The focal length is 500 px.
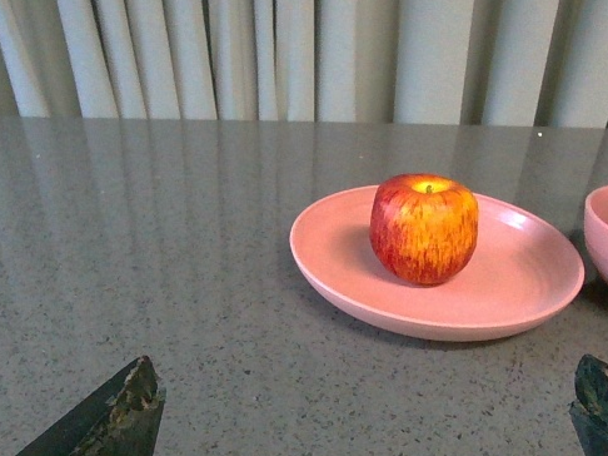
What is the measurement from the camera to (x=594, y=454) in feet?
0.287

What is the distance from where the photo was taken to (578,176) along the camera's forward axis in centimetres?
55.2

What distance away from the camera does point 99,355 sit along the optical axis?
0.276m

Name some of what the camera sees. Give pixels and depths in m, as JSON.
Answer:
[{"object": "apple", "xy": [424, 228], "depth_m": 0.298}]

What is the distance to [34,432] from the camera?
0.227m

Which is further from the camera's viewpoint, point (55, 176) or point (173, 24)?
point (173, 24)

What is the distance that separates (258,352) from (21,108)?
25.47 inches

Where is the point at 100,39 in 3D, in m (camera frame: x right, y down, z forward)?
(-0.275, -0.254, 0.693)

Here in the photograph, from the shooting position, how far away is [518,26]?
2.190 feet

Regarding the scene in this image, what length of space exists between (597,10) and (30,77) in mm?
771

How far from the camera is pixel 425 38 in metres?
0.677

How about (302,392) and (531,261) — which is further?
(531,261)

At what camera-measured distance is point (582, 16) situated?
0.672 m

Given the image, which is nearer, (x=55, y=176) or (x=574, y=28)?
(x=55, y=176)

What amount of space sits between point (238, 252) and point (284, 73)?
390 mm

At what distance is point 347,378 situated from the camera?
259 mm

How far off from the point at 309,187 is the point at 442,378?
282 millimetres

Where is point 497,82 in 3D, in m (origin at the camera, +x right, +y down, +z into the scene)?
(0.274, -0.206, 0.712)
